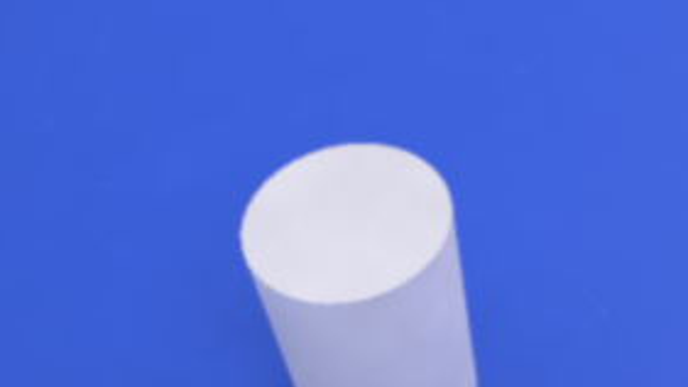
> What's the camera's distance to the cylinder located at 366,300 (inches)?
8.5 inches.
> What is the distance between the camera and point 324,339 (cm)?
22.9 centimeters.
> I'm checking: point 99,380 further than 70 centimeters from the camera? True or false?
False.
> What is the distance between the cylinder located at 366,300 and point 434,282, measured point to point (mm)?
18 millimeters.
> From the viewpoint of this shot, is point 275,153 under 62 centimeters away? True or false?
True.
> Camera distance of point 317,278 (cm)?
22.3 centimeters.
